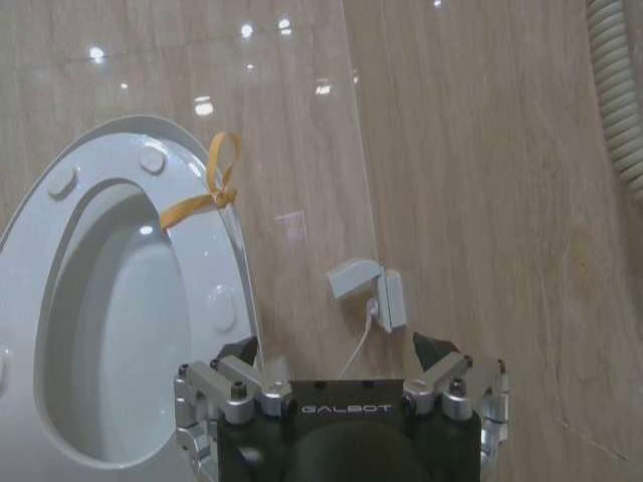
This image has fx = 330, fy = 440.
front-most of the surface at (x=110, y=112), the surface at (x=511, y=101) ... the surface at (x=511, y=101)
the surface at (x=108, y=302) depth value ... 517 mm
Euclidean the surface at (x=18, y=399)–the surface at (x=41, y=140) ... 552 mm
